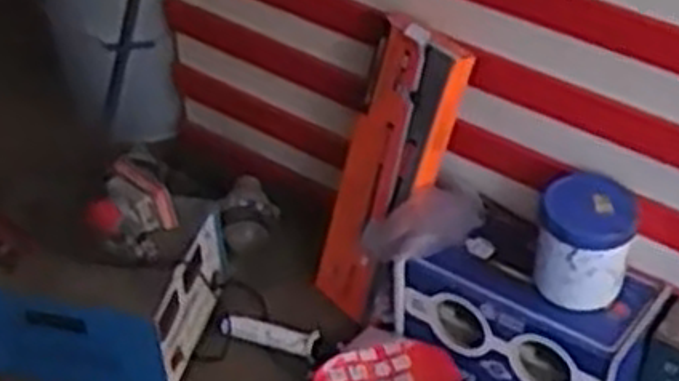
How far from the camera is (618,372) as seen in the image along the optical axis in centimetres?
143.8

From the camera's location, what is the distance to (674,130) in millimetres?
1343

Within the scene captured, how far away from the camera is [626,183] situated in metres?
1.412

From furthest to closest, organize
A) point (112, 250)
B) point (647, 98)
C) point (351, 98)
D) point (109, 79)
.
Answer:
point (109, 79), point (351, 98), point (112, 250), point (647, 98)

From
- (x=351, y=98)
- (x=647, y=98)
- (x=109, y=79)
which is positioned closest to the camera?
(x=647, y=98)

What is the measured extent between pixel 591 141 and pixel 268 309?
1.792 ft

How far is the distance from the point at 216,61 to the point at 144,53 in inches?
5.21

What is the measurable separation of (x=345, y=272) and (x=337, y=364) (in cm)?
15.2

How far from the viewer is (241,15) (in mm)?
1786

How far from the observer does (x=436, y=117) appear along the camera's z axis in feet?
4.870

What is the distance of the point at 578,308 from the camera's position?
4.692 ft

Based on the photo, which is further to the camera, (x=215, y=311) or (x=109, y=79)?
(x=109, y=79)

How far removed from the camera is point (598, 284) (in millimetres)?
1412

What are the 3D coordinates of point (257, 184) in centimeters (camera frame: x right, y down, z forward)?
(-13.1, -0.9, 181.9)

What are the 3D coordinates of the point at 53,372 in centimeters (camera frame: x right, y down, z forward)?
(-38.7, 24.6, 154.7)

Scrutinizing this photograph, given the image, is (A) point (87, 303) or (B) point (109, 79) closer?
(A) point (87, 303)

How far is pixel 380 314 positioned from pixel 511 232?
22.0 centimetres

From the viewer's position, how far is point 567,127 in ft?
4.744

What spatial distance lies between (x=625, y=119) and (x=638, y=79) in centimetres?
6.6

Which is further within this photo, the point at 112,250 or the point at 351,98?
the point at 351,98

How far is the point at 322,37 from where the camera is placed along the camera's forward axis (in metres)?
1.672

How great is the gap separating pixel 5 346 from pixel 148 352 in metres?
0.194

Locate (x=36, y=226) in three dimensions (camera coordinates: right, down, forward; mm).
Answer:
(-419, 50, 1589)
